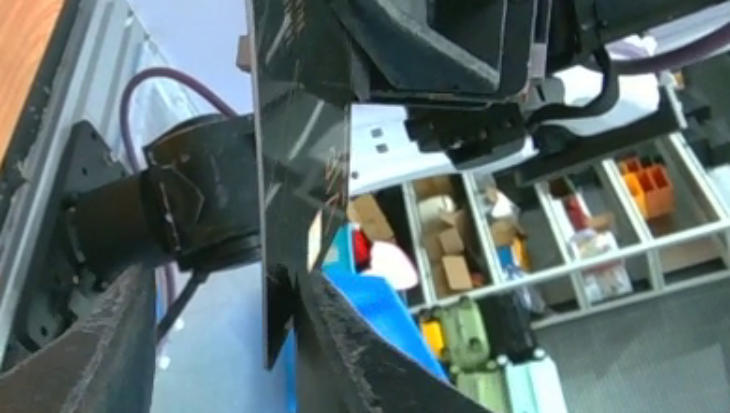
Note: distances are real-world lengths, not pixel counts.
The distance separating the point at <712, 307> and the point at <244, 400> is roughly 4.45 m.
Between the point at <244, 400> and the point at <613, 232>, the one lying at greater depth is the point at <613, 232>.
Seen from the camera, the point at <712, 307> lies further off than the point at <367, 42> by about 4.53 m.
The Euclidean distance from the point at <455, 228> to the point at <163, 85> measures 4.27 m.
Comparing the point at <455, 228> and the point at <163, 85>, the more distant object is the point at <455, 228>.
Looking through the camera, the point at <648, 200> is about 5.00 m away.
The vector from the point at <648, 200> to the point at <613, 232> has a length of 0.28 m.
